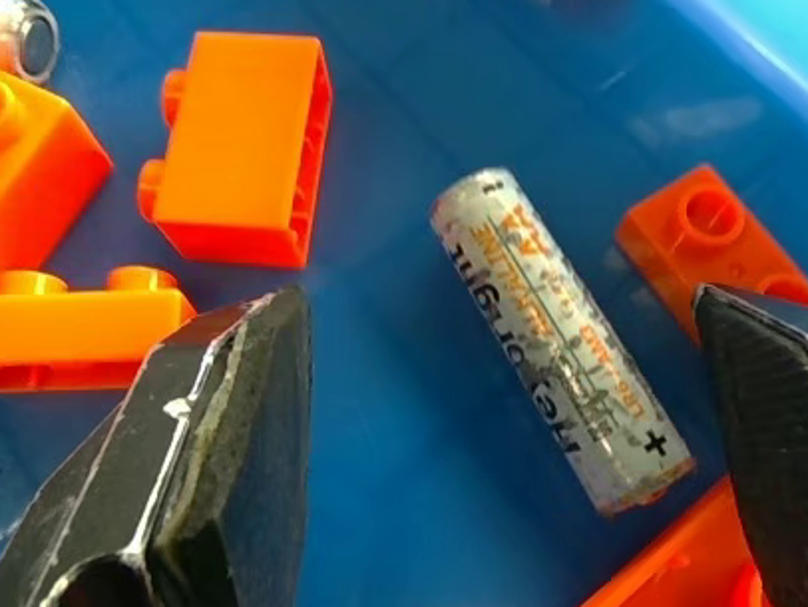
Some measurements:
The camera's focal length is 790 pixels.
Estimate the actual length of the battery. approx. 5 centimetres
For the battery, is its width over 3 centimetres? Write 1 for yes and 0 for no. 0
